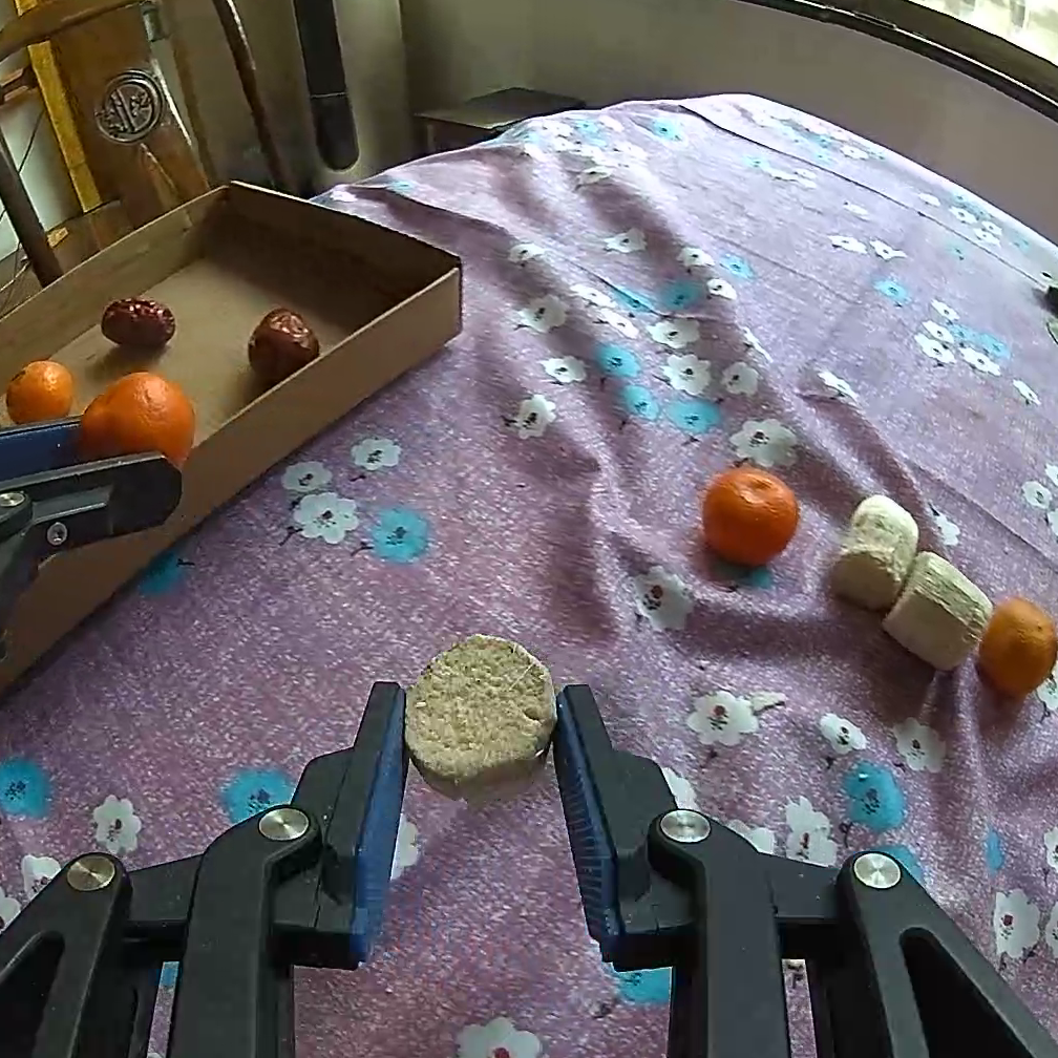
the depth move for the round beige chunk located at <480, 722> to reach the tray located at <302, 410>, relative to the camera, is farther
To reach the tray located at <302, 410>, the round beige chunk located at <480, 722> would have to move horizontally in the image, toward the left.
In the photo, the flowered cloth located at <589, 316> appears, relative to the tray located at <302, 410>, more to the right.
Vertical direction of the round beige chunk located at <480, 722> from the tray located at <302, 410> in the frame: down
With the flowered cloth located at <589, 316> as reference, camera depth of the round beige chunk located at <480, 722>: closer.
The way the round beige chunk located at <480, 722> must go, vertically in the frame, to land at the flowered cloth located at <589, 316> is up.
